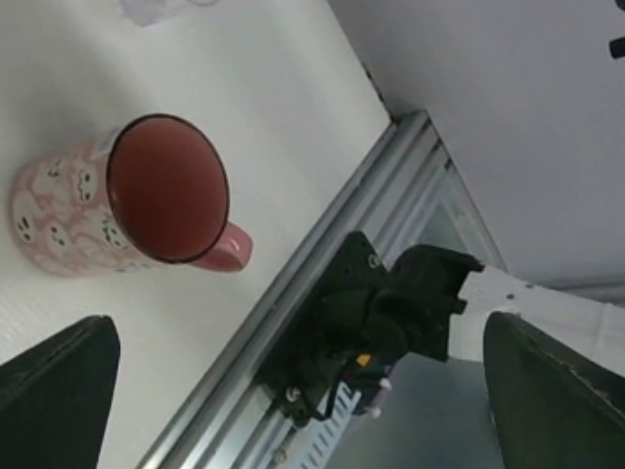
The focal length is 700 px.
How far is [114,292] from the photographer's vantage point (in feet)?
1.627

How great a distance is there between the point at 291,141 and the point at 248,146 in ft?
0.195

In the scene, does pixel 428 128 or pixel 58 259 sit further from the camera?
pixel 428 128

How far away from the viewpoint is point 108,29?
51.9 centimetres

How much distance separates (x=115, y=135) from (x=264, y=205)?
0.256 m

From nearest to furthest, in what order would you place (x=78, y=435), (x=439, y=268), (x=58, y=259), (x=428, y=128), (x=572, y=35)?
(x=78, y=435)
(x=58, y=259)
(x=439, y=268)
(x=572, y=35)
(x=428, y=128)

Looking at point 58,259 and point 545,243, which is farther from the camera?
point 545,243

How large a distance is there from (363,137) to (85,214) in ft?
1.373

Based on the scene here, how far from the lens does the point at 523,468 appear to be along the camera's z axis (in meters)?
0.122

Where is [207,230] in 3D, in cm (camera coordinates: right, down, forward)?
(-6.4, -0.2, 42.5)

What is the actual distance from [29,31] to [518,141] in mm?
553

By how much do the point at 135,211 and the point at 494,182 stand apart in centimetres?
54.5

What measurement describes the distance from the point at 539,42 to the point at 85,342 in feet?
2.272

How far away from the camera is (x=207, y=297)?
561 millimetres

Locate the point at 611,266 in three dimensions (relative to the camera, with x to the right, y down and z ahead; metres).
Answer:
(0.372, 0.040, 0.882)

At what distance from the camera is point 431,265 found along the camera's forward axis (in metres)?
0.572

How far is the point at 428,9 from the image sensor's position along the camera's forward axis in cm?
75.6

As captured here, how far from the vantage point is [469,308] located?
1.748ft

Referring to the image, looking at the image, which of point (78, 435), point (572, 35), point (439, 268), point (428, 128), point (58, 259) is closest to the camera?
point (78, 435)

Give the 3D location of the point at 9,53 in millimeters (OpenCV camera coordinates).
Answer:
(-200, -120, 456)

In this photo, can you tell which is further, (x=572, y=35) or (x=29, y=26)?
(x=572, y=35)

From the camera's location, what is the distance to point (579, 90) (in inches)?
29.16

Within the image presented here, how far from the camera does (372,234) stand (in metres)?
0.734
